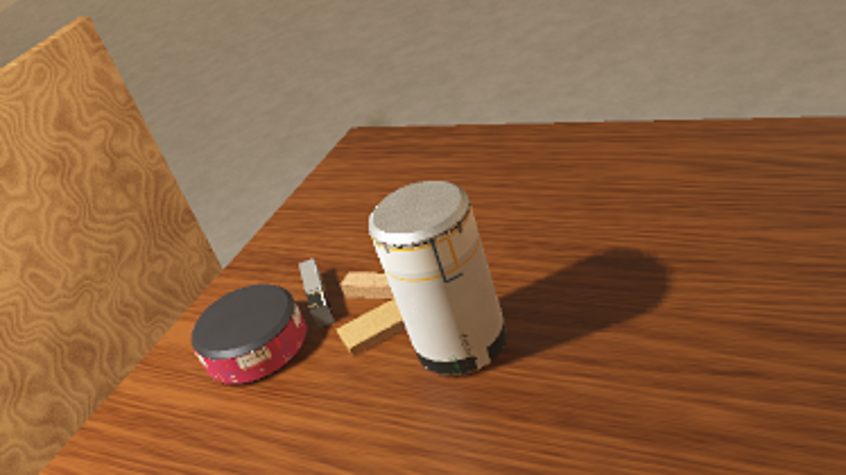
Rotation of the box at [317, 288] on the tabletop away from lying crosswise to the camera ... 75 degrees
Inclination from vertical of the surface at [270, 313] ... 89 degrees
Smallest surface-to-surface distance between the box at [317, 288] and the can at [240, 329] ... 8 mm
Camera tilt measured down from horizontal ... 33 degrees
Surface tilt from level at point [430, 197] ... 0 degrees
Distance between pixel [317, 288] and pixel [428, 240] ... 190 mm
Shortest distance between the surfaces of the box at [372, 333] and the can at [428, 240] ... 17 mm
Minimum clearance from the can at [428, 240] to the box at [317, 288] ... 84 mm
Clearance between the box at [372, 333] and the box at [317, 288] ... 21 mm
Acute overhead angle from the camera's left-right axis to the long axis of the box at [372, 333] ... 26 degrees
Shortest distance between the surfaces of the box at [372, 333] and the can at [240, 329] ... 28 mm
